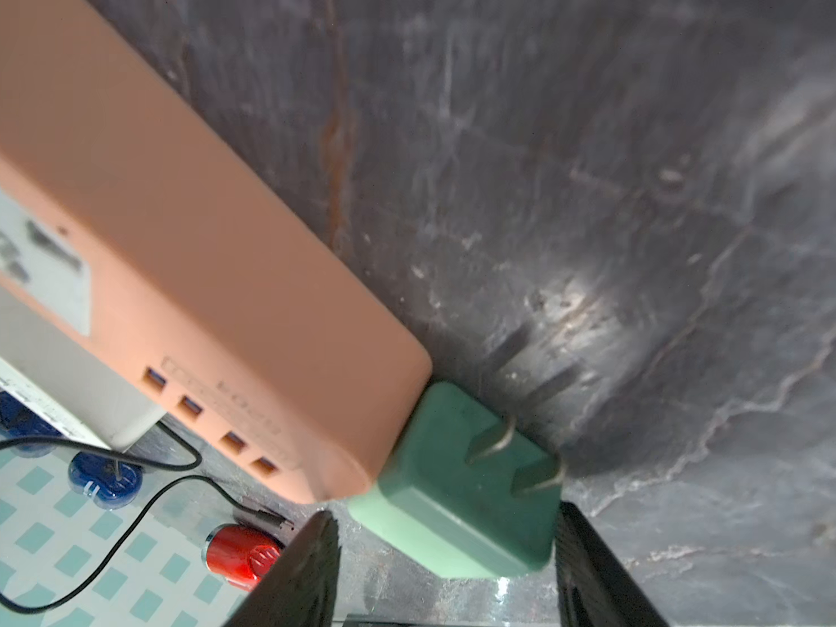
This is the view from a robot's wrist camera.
(1) the loose green adapter seen at (461, 486), width
Give it in mm.
Solution: 42 millimeters.
(2) Camera distance of the orange power strip seen at (145, 263)? Give it in mm.
Solution: 67 millimeters.
(3) Tell me the distance from the viewpoint to the loose green adapter seen at (461, 486). Give it in mm.
Solution: 83 millimeters.
